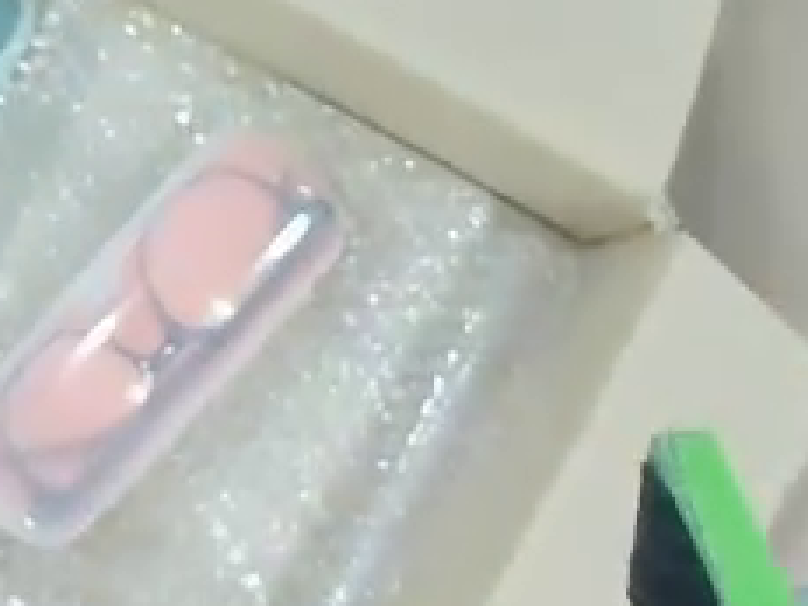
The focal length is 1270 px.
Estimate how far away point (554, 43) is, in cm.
38.4
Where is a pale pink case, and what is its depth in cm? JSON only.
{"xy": [222, 253], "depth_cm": 44.8}
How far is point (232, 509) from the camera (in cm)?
43.9
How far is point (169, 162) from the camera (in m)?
0.460
